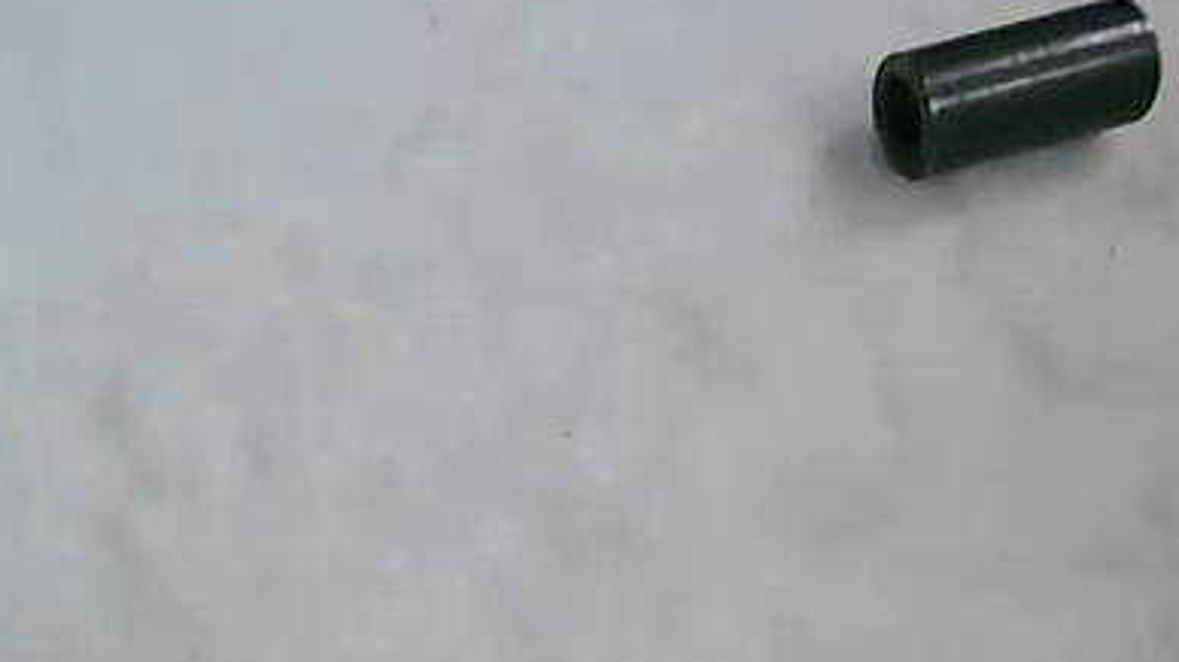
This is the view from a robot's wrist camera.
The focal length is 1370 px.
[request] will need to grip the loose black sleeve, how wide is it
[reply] 0.02 m.
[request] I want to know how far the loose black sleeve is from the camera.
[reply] 0.19 m.
